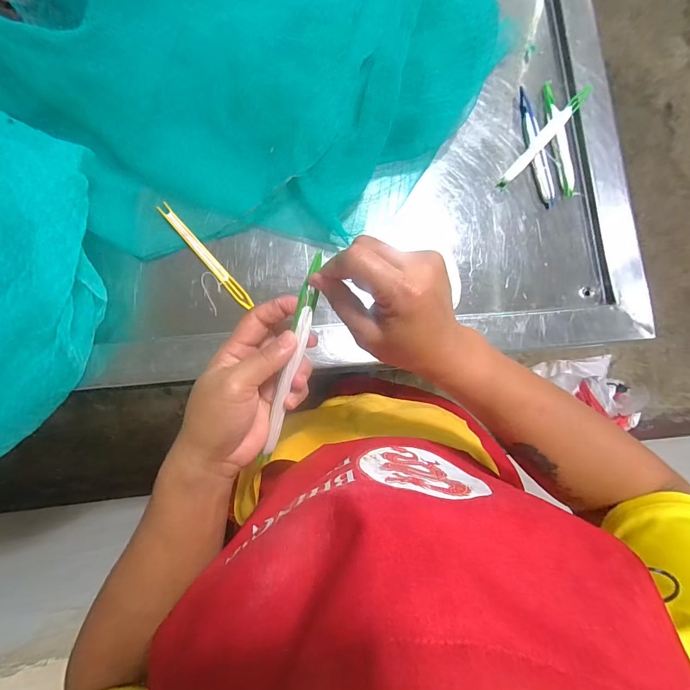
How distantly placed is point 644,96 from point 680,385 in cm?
122.8

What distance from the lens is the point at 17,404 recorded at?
1.247ft

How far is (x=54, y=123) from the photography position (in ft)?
1.415

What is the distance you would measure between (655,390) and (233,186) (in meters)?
1.650

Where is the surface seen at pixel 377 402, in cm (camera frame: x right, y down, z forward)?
(4.3, 7.7, 48.2)

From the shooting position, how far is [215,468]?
10.21 inches

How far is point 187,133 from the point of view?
1.469ft

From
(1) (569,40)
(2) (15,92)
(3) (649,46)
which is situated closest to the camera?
(2) (15,92)

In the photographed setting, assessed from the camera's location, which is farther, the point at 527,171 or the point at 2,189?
the point at 527,171

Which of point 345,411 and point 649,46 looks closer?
point 345,411

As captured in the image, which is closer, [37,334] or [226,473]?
[226,473]

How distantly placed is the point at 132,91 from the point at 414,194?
368 mm

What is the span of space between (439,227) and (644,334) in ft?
1.013

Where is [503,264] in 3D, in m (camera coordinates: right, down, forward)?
(0.219, -0.111, 0.500)

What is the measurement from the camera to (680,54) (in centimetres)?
150.0

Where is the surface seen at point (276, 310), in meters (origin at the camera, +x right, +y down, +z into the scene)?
(-0.051, -0.026, 0.272)

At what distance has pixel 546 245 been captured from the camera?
1.669 ft

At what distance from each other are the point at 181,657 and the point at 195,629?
0.012 meters

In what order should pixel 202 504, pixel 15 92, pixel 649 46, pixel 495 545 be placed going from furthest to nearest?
pixel 649 46
pixel 15 92
pixel 202 504
pixel 495 545

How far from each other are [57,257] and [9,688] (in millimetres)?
500

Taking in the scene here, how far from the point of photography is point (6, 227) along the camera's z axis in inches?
13.97

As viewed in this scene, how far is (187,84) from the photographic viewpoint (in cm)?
43.8

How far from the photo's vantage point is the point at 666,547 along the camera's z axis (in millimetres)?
228
